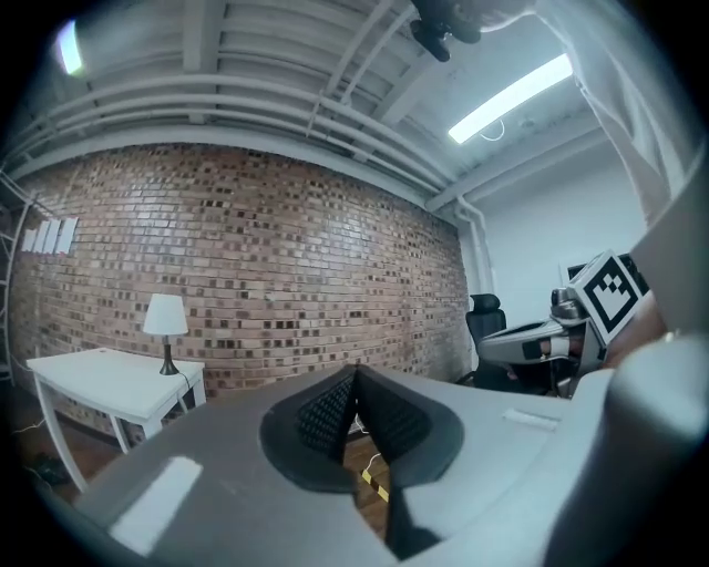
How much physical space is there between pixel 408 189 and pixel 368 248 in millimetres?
1192

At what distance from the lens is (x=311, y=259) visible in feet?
3.874

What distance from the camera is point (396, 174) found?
6.062ft

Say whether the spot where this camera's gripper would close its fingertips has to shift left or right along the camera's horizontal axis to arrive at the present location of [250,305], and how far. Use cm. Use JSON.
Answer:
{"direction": "left", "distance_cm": 64.0}

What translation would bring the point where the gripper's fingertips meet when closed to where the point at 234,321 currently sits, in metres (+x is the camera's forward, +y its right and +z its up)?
(0.753, -0.722, -0.191)

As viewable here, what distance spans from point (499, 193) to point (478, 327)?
200.9 cm

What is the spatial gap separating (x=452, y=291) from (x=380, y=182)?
64.77 inches

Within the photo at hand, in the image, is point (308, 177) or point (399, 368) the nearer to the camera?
point (308, 177)

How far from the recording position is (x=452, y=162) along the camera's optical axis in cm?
181.5

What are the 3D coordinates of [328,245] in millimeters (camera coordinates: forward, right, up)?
(1268, -194, 278)

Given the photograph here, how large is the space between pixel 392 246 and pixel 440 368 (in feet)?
4.847

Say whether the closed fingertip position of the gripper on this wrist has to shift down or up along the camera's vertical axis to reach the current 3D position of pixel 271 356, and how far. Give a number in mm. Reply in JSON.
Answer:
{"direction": "down", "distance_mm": 416}

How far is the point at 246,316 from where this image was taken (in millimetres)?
904

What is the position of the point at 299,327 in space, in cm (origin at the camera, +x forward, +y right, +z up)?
(105.1, -35.5, -30.6)

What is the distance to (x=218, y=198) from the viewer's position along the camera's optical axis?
2.977ft

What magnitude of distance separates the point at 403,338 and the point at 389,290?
467mm

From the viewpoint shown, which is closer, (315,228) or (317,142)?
(315,228)

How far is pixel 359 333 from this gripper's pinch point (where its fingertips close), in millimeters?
1201

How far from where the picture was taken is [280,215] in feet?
3.673

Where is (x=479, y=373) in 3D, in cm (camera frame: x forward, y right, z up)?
(104.2, 100.0, -74.0)

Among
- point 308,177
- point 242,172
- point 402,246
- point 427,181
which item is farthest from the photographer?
point 427,181

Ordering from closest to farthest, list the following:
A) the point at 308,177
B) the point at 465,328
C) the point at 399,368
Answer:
1. the point at 308,177
2. the point at 399,368
3. the point at 465,328

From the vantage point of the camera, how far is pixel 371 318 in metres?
1.338

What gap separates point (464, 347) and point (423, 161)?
2.448 metres

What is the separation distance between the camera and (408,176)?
1667 mm

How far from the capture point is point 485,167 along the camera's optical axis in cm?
138.8

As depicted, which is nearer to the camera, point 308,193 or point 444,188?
point 308,193
